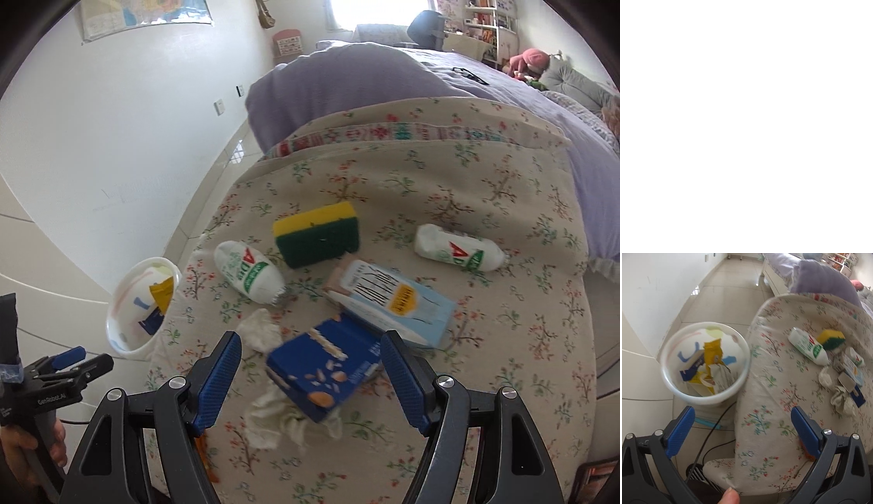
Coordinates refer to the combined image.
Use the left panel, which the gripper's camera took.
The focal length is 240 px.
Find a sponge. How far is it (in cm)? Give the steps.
Location: (315, 233)
Opposite edges: (276, 246), (359, 223)
Apparent span = sqrt((359 - 276)^2 + (246 - 223)^2) = 86 px
Real span ≈ 8.7 cm
Depth = focal length * real span / apparent span = 240 * 8.7 / 86 = 24.3 cm
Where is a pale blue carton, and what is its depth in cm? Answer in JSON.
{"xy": [390, 302], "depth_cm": 20.2}
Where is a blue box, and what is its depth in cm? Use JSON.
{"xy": [325, 369], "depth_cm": 15.7}
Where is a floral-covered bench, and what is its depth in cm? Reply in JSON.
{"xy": [485, 194], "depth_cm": 20.9}
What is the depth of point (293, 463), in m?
0.165
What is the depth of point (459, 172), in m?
0.206
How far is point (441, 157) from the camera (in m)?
0.204
